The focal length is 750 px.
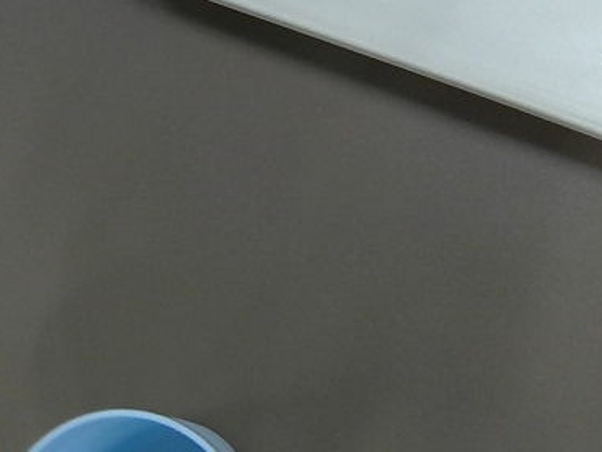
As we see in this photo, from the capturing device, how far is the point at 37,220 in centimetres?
31.1

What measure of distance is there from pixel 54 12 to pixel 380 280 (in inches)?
7.38

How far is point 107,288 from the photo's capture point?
0.305m

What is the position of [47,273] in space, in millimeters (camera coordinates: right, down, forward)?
(-106, 20, 307)

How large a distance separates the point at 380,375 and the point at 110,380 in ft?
0.352

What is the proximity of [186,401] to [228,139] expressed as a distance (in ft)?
0.356

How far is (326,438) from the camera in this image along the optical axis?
29.2 cm

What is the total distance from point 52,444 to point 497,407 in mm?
164

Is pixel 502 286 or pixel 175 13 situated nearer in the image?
pixel 502 286

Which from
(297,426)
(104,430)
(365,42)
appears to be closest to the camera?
(104,430)

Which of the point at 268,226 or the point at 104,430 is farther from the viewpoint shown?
the point at 268,226

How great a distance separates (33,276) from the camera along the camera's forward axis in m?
0.307

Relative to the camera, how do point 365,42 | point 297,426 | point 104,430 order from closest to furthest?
point 104,430 → point 297,426 → point 365,42

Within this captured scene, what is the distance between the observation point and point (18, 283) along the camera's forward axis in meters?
0.307

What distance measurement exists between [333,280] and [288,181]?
0.146 feet

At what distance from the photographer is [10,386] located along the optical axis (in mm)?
300

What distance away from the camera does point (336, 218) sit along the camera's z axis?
307mm

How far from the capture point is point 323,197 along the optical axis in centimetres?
30.8

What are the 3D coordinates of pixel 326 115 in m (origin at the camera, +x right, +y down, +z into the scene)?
(0.011, -0.047, 0.314)

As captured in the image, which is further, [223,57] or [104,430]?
[223,57]

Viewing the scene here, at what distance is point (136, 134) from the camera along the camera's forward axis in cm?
31.6

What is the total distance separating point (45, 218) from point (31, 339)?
5.1 centimetres

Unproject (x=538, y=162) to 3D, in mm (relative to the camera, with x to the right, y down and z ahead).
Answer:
(95, -26, 307)
